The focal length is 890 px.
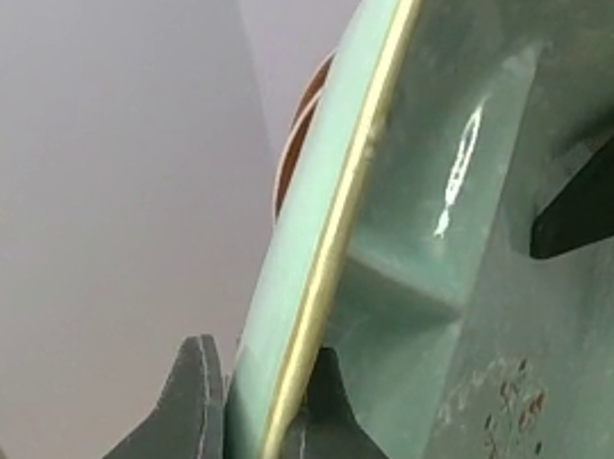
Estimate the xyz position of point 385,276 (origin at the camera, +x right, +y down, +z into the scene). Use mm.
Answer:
(13, 8, 151)

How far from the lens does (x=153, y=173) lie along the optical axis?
83.4 cm

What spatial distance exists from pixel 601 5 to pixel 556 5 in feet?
0.04

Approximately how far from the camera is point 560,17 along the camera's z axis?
17.1 centimetres

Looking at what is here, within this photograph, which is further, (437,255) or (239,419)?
(437,255)

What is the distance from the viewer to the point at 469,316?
0.568 feet

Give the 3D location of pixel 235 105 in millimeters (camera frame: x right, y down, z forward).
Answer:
(-74, -127, 918)

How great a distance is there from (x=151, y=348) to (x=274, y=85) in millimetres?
297

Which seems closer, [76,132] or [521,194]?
[521,194]

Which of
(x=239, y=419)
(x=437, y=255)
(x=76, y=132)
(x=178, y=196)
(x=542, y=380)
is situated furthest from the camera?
(x=178, y=196)

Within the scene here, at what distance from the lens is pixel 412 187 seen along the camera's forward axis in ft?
0.53

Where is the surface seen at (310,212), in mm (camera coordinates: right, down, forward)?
(0, -2, 117)

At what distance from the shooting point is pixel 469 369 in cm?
17.7

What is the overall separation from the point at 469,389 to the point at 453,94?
2.33 inches

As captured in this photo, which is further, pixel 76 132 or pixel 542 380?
pixel 76 132

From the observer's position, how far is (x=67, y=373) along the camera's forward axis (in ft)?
2.55

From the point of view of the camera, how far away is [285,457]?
0.10 metres

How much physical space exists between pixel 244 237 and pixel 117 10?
0.29m

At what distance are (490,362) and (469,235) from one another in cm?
3.1

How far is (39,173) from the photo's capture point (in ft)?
2.39

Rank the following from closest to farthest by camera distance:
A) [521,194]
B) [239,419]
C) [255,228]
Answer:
[239,419] < [521,194] < [255,228]

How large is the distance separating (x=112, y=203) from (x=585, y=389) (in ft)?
2.04

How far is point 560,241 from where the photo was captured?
0.20 meters
